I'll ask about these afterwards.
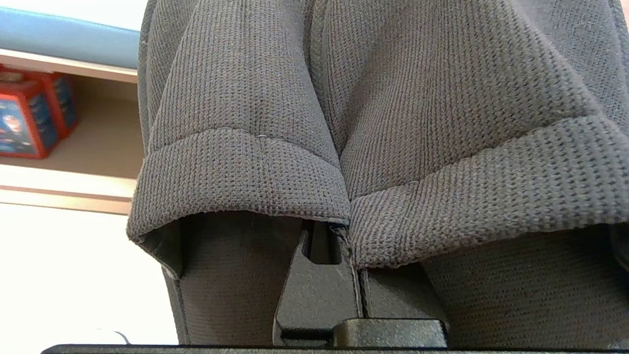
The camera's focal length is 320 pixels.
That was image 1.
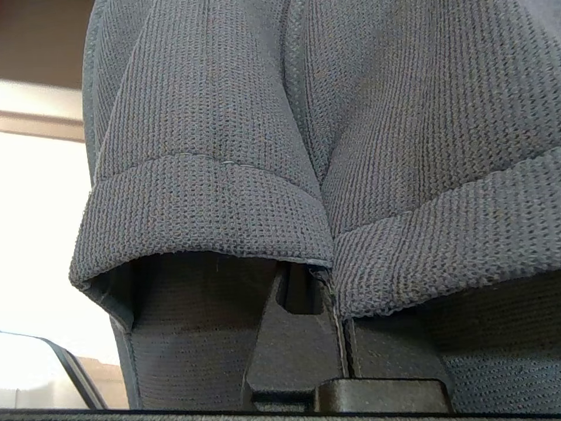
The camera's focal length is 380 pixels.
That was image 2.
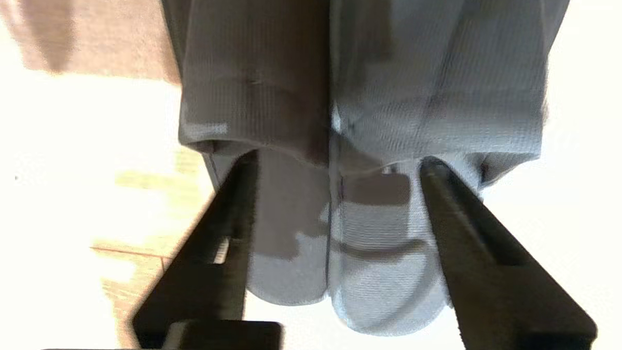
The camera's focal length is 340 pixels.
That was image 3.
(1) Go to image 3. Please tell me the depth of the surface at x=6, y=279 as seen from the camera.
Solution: Approximately 0.244 meters.
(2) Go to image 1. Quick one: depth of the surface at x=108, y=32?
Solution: I'd estimate 0.600 meters.
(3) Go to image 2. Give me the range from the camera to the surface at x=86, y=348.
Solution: I'd say 0.618 meters.
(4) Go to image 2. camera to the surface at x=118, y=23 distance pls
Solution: 0.124 meters.
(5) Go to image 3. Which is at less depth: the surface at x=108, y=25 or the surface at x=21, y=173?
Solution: The surface at x=108, y=25, by the look of it.
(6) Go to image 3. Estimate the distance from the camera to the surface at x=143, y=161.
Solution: It's roughly 0.193 meters from the lens.
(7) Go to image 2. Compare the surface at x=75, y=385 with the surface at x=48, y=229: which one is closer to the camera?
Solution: The surface at x=75, y=385 is in front.
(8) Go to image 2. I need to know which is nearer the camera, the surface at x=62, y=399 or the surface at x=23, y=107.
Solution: The surface at x=62, y=399, by the look of it.
